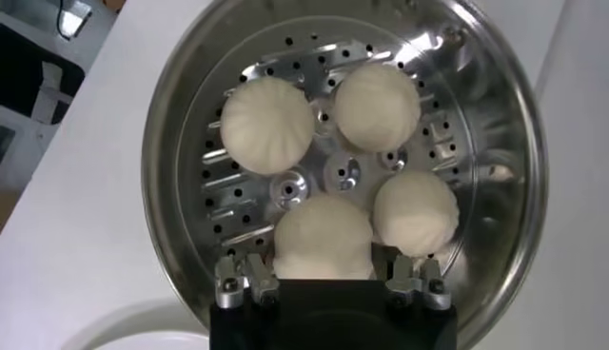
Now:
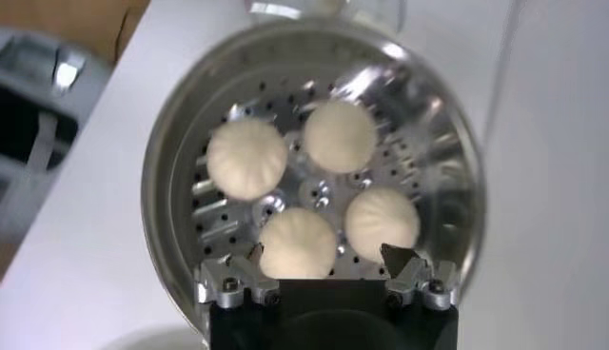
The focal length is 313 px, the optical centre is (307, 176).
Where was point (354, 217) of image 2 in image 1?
[386, 203]
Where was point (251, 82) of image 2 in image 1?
[276, 35]
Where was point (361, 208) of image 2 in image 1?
[395, 195]
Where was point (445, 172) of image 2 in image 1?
[493, 159]
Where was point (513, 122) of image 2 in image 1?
[560, 104]
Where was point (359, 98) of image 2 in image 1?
[399, 64]
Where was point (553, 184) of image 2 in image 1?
[596, 177]
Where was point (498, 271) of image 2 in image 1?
hidden
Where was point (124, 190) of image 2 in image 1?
[127, 152]
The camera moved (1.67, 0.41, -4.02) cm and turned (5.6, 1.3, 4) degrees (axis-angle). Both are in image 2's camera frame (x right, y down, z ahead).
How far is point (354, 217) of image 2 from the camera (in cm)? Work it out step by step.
Same point in image 1: (386, 203)
Lens distortion: small
Without the rotation = (386, 203) rotated by (-5.6, -1.3, -4) degrees = (382, 229)
Shift in x = 382 - 354 = 28 px
Pixels from centre = 382 - 307 = 75 px
Depth = (focal length · move right - pixels from centre · move ahead) / shift = (313 · 1.67 - 75 · (-4.02)) / 28 = (522.71 - (-301.5)) / 28 = 824.21 / 28 = 29.4 cm
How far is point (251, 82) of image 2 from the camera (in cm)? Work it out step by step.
Same point in image 1: (276, 35)
Lens distortion: small
Without the rotation = (276, 35) rotated by (-5.6, -1.3, -4) degrees = (262, 73)
Shift in x = 262 - 251 = 11 px
Pixels from centre = 262 - 307 = -45 px
Depth = (focal length · move right - pixels from centre · move ahead) / shift = (313 · 1.67 - (-45) · (-4.02)) / 11 = (522.71 - 180.9) / 11 = 341.81 / 11 = 31.1 cm
